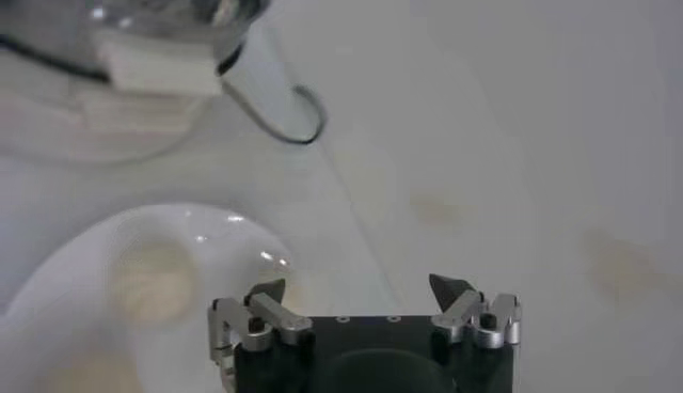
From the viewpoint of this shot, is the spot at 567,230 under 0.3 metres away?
nope

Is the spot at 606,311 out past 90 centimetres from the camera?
nope

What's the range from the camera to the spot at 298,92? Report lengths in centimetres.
about 63.8 centimetres

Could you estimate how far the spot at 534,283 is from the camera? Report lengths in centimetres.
about 43.4 centimetres

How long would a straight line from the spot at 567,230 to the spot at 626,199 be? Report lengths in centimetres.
about 6.5 centimetres

